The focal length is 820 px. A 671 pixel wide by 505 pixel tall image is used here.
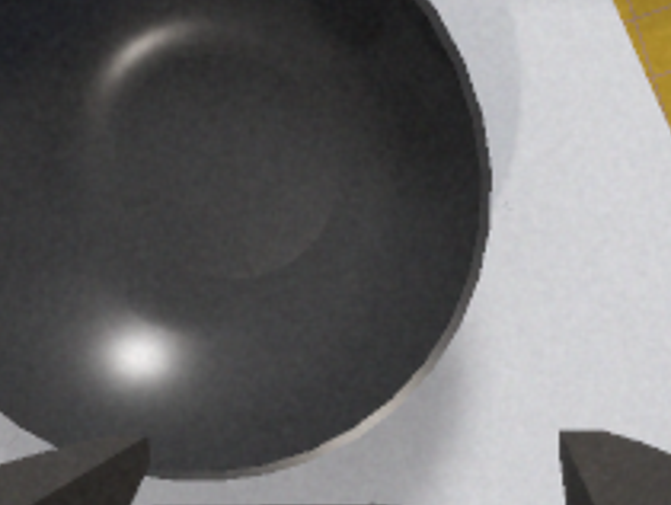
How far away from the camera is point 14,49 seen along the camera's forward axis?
0.261 m

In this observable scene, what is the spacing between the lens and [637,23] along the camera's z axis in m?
0.242

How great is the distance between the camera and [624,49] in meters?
0.244

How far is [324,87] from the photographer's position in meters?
0.262

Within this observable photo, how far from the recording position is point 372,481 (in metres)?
0.297

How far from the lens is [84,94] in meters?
0.276
